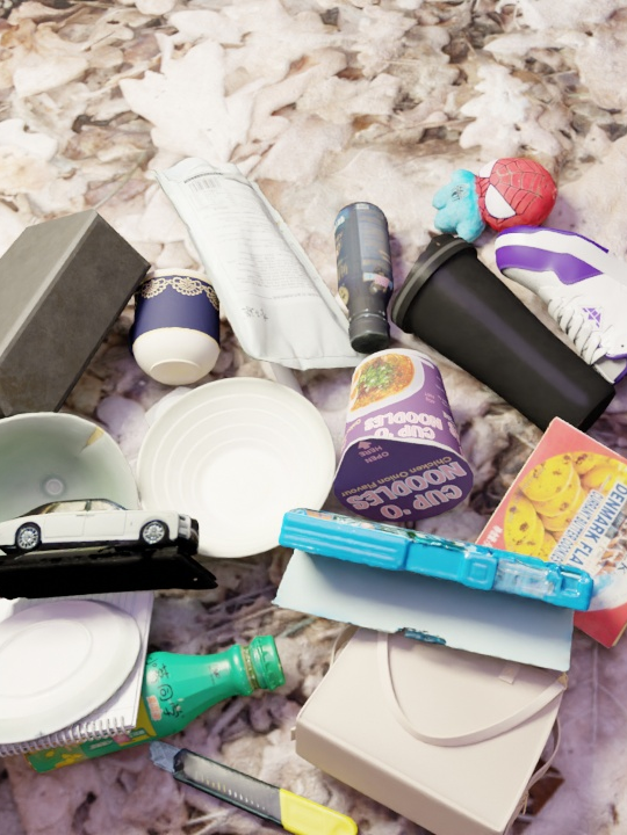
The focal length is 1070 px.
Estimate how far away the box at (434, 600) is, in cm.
85.2
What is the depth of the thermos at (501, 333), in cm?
100.1
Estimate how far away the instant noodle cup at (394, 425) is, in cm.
95.2
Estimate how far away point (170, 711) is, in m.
0.833
